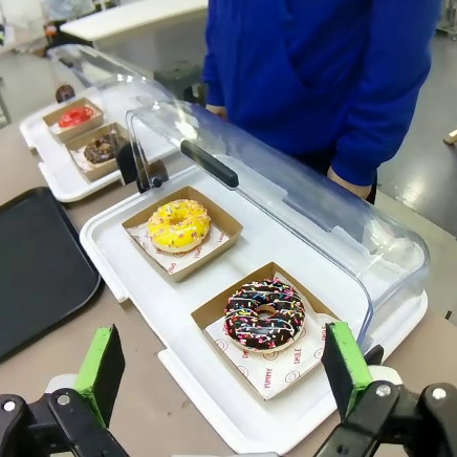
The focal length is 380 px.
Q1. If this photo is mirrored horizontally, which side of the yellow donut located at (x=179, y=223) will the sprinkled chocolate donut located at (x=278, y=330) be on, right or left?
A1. left

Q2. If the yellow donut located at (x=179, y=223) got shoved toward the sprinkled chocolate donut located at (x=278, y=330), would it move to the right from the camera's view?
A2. yes

